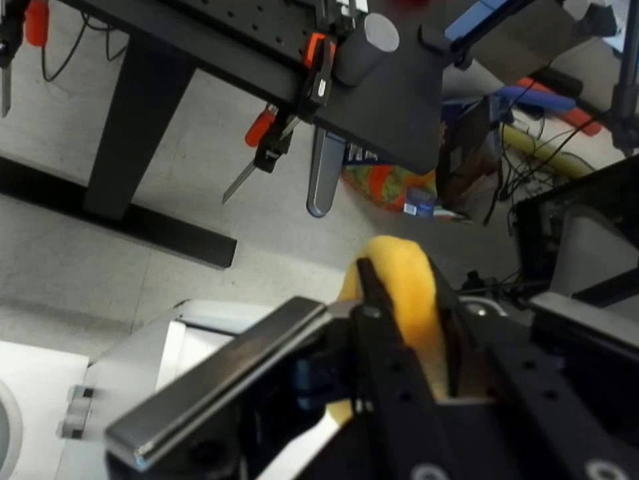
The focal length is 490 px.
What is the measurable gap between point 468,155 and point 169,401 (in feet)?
4.20

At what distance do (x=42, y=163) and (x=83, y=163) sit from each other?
0.268ft

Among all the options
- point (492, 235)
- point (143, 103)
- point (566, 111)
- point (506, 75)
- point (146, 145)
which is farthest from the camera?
point (566, 111)

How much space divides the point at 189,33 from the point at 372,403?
0.43m

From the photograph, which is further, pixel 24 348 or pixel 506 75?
pixel 506 75

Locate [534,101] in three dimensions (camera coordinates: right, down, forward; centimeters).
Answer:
(87.3, -56.1, 199.5)

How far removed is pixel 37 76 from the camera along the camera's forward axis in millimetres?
1114

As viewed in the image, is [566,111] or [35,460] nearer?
[35,460]

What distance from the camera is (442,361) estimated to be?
0.442 ft

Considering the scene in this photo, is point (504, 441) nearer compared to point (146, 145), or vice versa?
point (504, 441)

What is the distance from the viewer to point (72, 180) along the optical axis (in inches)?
42.83

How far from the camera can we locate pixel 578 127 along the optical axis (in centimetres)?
212.9

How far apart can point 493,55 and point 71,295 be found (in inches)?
41.28

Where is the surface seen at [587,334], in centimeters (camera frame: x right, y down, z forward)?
(6.3, 2.2, 11.6)

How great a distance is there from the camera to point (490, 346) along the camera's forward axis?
0.11 meters

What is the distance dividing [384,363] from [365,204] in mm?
1387

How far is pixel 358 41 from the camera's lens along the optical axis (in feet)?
1.59

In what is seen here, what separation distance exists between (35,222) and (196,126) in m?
0.46

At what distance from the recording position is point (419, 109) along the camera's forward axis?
22.77 inches

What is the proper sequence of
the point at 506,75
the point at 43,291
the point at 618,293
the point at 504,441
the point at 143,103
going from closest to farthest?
1. the point at 504,441
2. the point at 143,103
3. the point at 618,293
4. the point at 43,291
5. the point at 506,75

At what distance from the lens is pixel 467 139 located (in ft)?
4.24

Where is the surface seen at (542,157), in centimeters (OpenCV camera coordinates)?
(90.6, -33.7, 199.7)

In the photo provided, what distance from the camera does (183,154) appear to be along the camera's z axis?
123.9 centimetres
